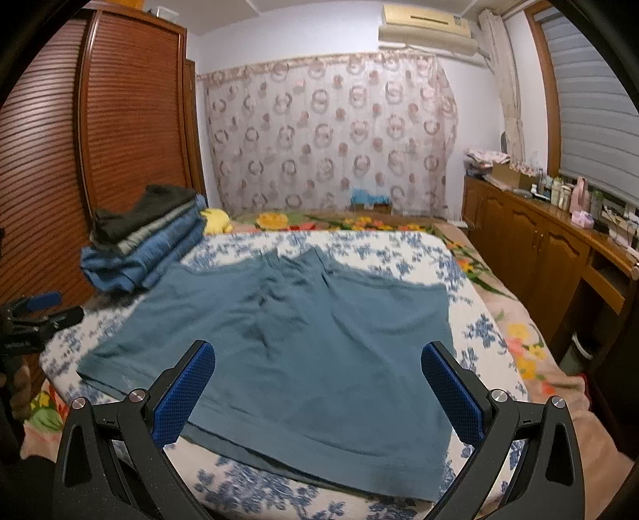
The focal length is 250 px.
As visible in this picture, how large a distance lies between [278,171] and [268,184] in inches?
6.58

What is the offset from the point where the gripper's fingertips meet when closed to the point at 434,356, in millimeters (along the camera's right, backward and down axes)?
(50, 33, -2)

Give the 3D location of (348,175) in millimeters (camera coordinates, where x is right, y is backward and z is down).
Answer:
(292, -2166, -919)

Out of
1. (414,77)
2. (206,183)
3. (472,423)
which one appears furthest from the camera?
(206,183)

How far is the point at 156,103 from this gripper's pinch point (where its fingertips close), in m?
1.51

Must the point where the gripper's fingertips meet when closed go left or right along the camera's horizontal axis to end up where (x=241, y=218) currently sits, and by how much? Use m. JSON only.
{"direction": "left", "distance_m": 0.497}

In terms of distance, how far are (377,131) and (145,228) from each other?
2.12 meters

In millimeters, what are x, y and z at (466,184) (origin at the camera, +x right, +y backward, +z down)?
(1401, -1949, -861)

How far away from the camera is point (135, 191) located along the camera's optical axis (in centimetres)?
93.6

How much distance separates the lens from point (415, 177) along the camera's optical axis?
6.672ft

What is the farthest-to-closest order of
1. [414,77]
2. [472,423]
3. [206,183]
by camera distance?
1. [206,183]
2. [414,77]
3. [472,423]

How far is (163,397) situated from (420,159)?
2382mm

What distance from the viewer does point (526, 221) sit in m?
1.12

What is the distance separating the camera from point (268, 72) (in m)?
1.77

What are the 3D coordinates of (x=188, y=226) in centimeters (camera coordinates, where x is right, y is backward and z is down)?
(-29.7, -52.8, -11.7)

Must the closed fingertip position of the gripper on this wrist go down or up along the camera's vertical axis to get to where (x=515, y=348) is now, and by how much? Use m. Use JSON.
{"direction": "down", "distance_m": 0.152}

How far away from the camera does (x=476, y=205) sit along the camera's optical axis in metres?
1.79

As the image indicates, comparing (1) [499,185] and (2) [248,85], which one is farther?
(2) [248,85]

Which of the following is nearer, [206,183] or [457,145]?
[457,145]

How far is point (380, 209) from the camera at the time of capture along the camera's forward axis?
2022 mm

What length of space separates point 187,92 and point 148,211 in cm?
135.5

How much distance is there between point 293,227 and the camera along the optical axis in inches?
55.51

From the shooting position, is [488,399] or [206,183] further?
[206,183]

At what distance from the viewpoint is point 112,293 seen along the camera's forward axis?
1.199 ft

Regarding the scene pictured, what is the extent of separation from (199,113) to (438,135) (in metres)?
2.33

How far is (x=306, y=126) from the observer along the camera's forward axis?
2.00 meters

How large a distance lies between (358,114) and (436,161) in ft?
2.67
